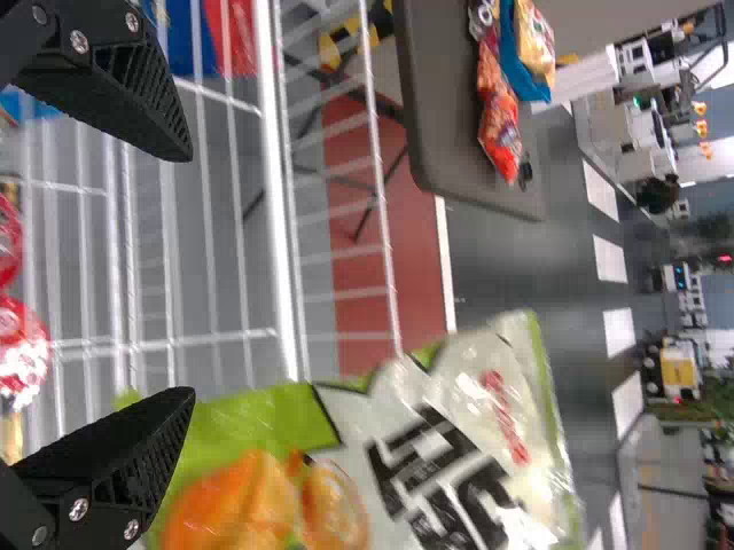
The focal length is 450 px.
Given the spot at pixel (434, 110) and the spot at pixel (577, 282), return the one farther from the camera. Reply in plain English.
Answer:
The more distant is the spot at pixel (577, 282).
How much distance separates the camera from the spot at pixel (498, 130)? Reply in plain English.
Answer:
That's 40.5 inches.
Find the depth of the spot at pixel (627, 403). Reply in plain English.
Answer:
It's about 215.7 inches away.
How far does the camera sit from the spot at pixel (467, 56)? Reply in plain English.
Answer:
The spot at pixel (467, 56) sits about 43.3 inches away.
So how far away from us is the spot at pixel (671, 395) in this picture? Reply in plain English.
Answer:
The spot at pixel (671, 395) sits about 250.2 inches away.
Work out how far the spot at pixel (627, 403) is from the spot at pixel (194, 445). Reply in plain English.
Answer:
Roughly 249.7 inches.
